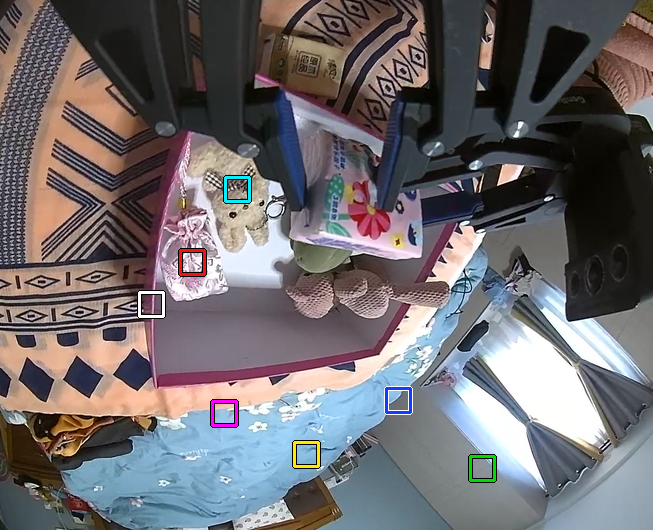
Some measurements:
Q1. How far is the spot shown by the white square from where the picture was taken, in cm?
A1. 15.9

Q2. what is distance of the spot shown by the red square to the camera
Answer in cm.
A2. 24.0

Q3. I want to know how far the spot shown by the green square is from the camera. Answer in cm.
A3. 172.7

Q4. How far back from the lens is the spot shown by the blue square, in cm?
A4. 248.1

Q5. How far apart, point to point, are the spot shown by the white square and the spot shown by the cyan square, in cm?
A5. 11.6

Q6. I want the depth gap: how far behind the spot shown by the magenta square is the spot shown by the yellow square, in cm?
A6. 67.4

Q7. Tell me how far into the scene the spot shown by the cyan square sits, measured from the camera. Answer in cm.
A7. 22.3

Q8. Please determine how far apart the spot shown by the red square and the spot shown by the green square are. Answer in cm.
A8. 276.4

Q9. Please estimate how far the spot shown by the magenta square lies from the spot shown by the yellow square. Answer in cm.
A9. 94.5

